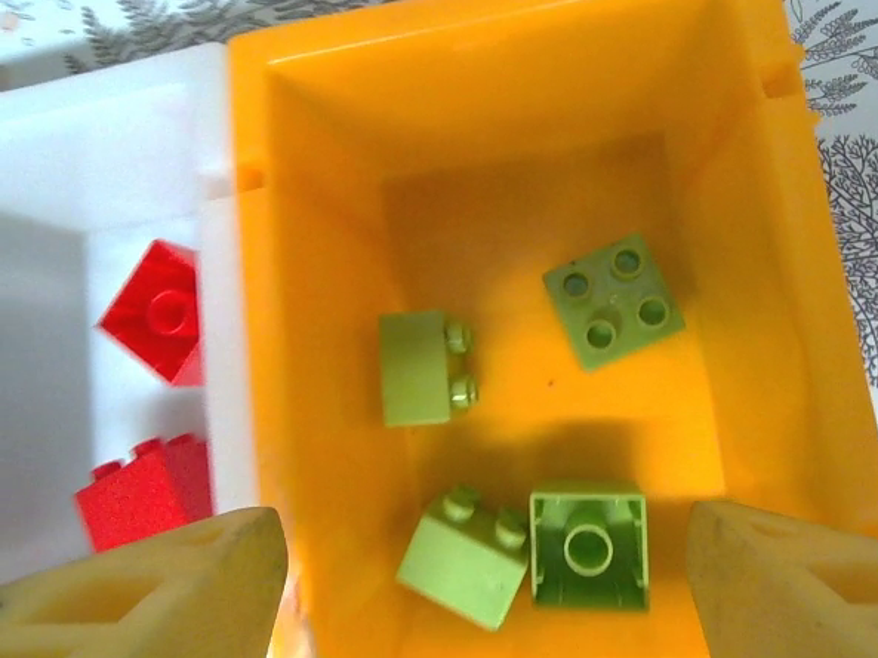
Query: Is the light green lego located at (587, 526) closer to the right or left edge of the photo?
Result: Right
Query: Which way does the white bin located at (116, 162) travel if it's shoved inward, toward the photo's middle, left or right?
Result: Right
